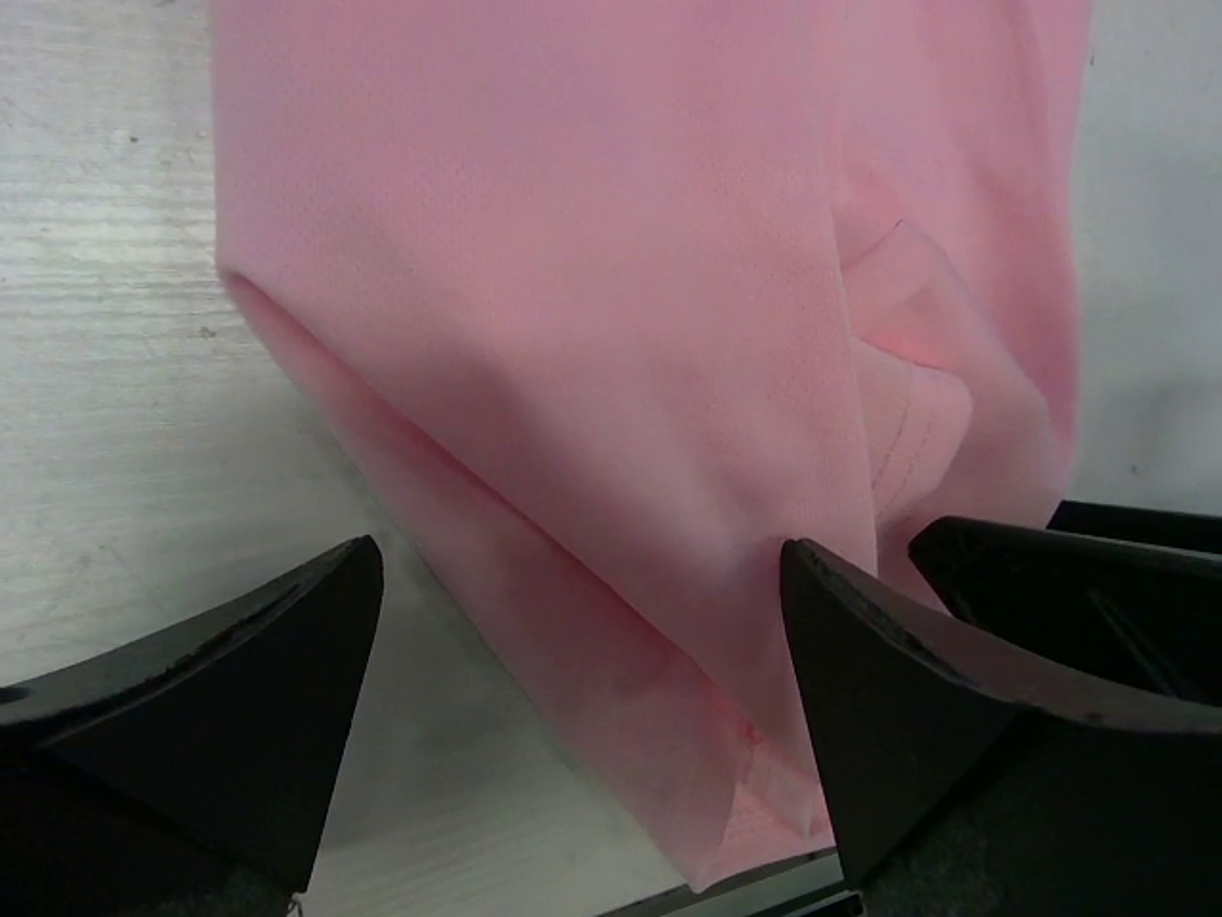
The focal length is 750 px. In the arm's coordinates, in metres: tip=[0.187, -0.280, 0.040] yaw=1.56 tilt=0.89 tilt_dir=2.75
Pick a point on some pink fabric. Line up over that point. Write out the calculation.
Pink fabric: at (652, 291)
Spot straight below the gripper: (581, 553)
Error right in the image ~ 0.012 m
Error up in the image ~ 0.052 m
Image right, in the arm's axes = (cos(yaw), sin(yaw)) = (cos(1.56), sin(1.56)) = (0.011, 1.000)
Image up, in the arm's axes = (-sin(yaw), cos(yaw)) = (-1.000, 0.011)
Move = error right * image right + error up * image up = 0.012 * (0.011, 1.000) + 0.052 * (-1.000, 0.011) = (-0.052, 0.013) m
New position = tip + move = (0.187, -0.280) + (-0.052, 0.013) = (0.135, -0.267) m
Distance to move = sqrt((-0.052)**2 + 0.013**2) = 0.054 m
Lined up before the move (within 0.02 m)? 0.054 >= 0.02, so no
